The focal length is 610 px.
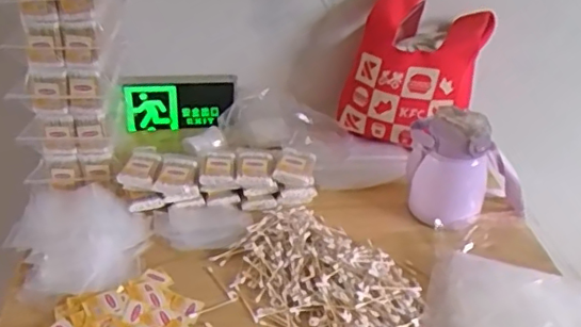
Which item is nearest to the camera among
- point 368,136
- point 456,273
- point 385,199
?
point 456,273

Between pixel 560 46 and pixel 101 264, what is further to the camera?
pixel 560 46

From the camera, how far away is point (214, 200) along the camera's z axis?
97.8 cm

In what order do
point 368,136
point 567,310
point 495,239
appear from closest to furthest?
point 567,310
point 495,239
point 368,136

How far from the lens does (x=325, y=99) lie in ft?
4.199

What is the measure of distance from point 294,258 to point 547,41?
791 millimetres

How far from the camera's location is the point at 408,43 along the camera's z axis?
3.552ft

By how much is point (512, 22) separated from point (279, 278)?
2.542 feet

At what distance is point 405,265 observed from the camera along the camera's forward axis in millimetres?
878

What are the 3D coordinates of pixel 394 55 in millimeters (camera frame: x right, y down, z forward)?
(168, -176, 1021)

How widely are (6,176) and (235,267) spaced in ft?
1.974

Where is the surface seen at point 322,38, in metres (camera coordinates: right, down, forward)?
(0.057, -0.232, 1.144)

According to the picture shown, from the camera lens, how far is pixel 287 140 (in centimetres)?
104.0

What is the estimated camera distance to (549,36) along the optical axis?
4.287ft

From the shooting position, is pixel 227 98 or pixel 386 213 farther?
pixel 227 98

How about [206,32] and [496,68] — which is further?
[496,68]

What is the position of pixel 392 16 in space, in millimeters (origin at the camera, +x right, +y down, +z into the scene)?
(171, -251, 1063)

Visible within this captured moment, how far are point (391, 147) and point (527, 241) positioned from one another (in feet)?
0.912

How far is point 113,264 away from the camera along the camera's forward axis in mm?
852

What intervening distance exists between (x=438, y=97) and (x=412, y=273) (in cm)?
33.0

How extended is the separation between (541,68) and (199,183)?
79.7 centimetres

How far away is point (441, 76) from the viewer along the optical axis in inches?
40.81

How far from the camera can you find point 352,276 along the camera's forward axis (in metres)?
0.804
